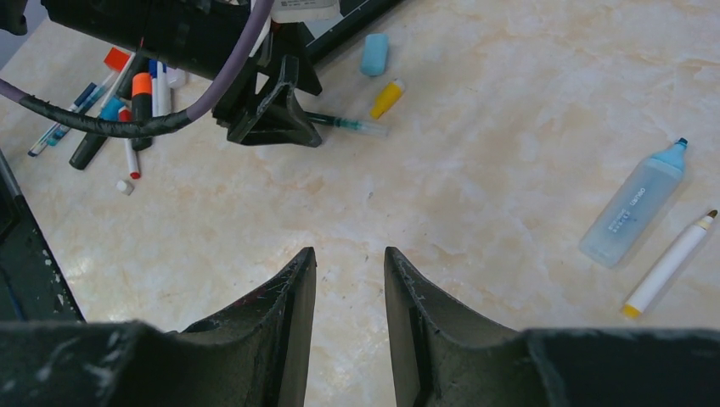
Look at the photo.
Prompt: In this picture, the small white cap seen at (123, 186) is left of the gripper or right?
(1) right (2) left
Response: (2) left

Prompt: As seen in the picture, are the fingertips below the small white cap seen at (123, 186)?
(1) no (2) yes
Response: (2) yes

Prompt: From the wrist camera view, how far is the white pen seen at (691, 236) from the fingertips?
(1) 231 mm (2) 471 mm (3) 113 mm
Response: (1) 231 mm

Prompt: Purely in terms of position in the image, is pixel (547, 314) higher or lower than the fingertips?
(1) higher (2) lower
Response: (2) lower

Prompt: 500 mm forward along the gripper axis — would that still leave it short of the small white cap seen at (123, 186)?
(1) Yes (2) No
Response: (2) No

